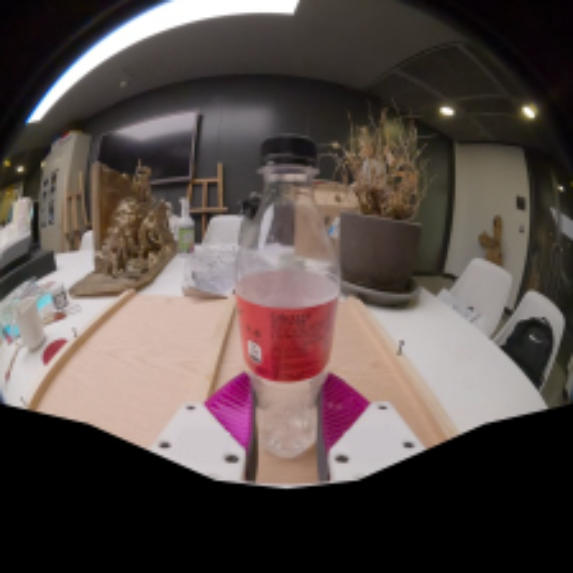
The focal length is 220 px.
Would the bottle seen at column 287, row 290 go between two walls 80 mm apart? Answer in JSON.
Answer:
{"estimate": true}
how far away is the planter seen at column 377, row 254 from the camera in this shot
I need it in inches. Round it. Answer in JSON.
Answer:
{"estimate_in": 19}
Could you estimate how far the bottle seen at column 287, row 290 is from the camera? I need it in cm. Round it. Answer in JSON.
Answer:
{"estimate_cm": 9}
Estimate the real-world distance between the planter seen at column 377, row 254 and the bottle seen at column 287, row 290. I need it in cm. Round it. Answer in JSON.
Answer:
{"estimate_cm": 44}
